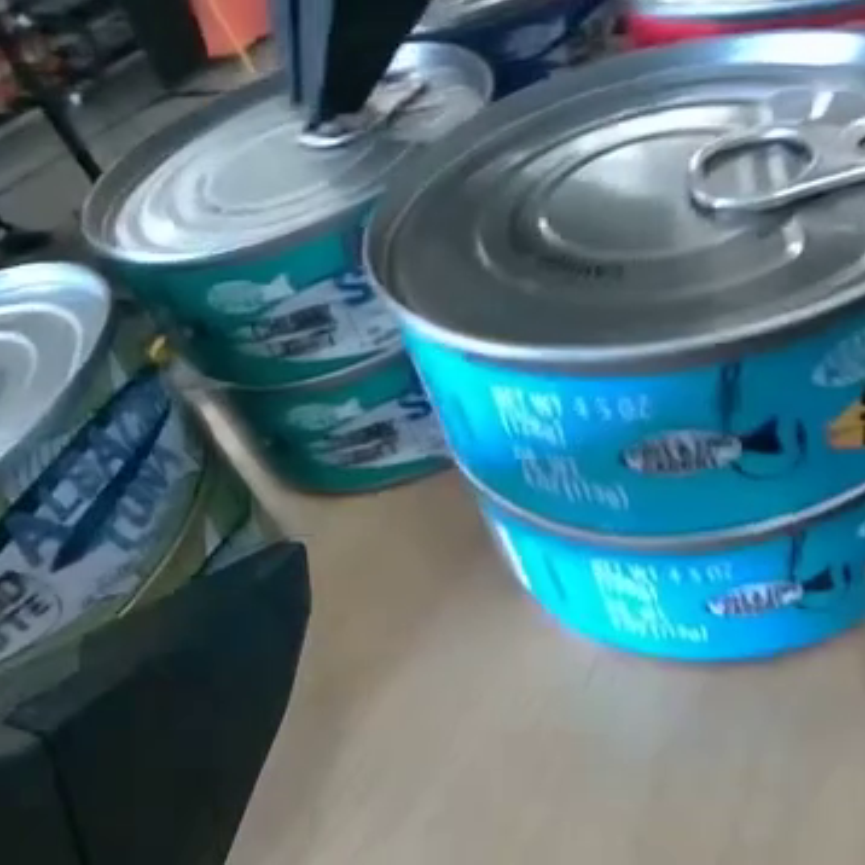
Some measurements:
1. If the image is split into two equal columns numbered 0 and 1 from the left, which holds the silver lid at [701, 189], column 0 or column 1?
Column 1.
2. If the robot grabbed at the view's centre and missed the silver lid, on which side of the silver lid did that attempt land, right or left?
Left.
